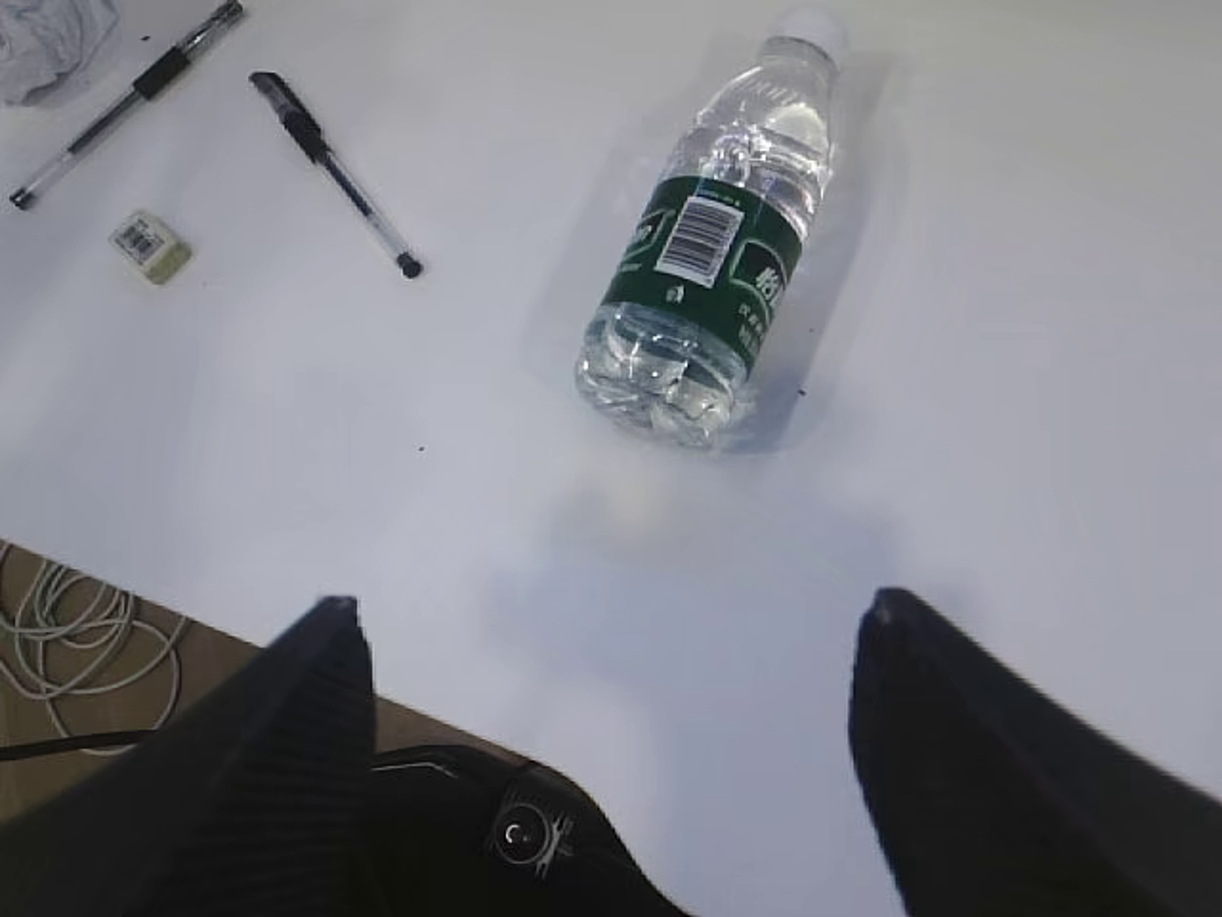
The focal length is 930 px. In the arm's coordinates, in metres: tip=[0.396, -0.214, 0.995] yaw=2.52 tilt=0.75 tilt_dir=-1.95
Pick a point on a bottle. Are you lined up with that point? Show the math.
Bottle: pixel (716, 251)
Going straight down, the gripper lands at: (732, 670)
Error right in the picture ≈ 0.005 m
Error up in the picture ≈ 0.138 m
Picture right, in the arm's axes = (cos(yaw), sin(yaw)) = (cos(2.52), sin(2.52)) = (-0.813, 0.582)
Picture up, in the arm's axes = (-sin(yaw), cos(yaw)) = (-0.582, -0.813)
Move = error right * picture right + error up * picture up = 0.005 * (-0.813, 0.582) + 0.138 * (-0.582, -0.813) = (-0.084, -0.109) m
Target = tip + move = (0.396, -0.214) + (-0.084, -0.109) = (0.312, -0.323) m
Distance to move = sqrt((-0.084)^2 + (-0.109)^2) = 0.138 m
Lined up (within 0.02 m)? 0.138 >= 0.02, so no
